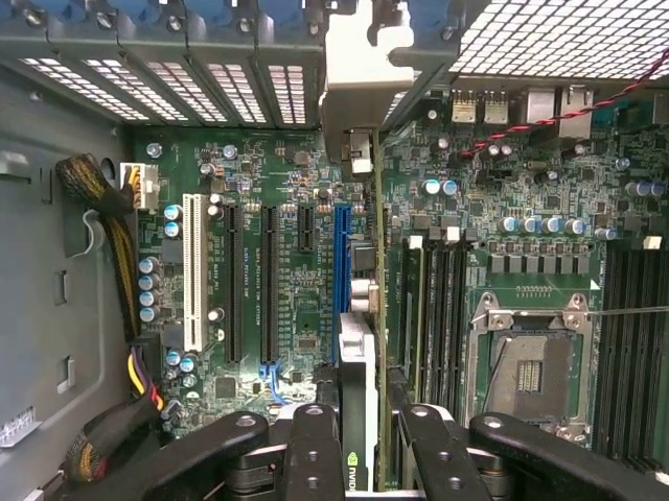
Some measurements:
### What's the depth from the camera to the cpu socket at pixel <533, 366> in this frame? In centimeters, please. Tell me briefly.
About 24.8 centimetres.

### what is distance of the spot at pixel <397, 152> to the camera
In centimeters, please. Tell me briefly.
23.5 centimetres or so.

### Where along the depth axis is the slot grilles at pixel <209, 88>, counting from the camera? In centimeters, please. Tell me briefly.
About 16.1 centimetres.

